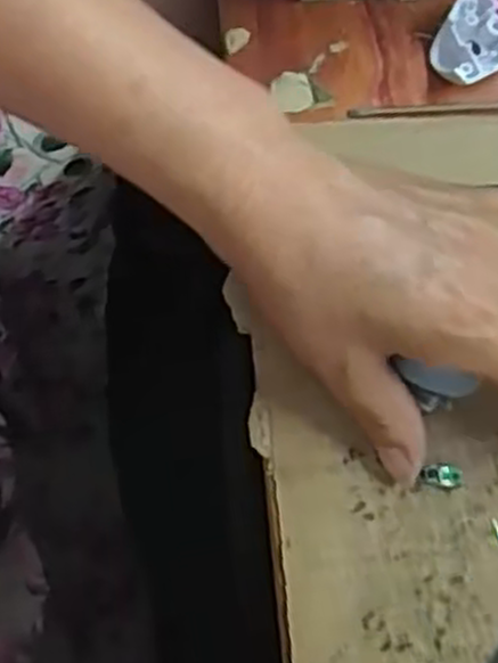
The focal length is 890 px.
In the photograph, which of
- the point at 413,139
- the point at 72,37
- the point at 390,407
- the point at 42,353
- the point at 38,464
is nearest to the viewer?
the point at 72,37

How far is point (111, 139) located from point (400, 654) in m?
0.20

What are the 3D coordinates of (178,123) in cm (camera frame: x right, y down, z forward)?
(-2.1, -6.2, 25.6)

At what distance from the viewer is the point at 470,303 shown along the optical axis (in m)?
0.28

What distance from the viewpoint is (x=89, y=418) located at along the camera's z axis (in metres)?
0.71

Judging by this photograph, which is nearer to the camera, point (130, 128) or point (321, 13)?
point (130, 128)

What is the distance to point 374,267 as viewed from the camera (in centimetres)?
27.4

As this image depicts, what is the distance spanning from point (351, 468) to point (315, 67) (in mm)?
156

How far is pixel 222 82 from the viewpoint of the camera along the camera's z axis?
0.27 m

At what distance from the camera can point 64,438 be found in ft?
2.29

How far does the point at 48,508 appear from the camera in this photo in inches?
27.06

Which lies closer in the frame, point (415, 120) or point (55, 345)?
point (415, 120)

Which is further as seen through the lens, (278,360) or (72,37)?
(278,360)

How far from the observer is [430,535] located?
329mm

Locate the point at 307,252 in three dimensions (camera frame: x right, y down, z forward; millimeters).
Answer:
(18, -25, 272)

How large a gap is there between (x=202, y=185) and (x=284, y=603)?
0.15m

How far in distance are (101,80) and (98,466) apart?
50.5 cm

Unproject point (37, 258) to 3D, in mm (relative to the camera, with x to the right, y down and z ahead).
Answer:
(-123, -43, 508)

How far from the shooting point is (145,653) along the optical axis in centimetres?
67.7

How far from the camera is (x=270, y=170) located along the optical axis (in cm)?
26.8

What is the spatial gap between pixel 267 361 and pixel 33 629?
0.868 feet

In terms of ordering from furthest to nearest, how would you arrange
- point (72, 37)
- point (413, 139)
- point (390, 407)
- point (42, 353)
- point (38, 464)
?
point (38, 464) > point (42, 353) > point (413, 139) > point (390, 407) > point (72, 37)

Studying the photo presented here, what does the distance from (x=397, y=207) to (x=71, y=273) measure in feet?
1.02
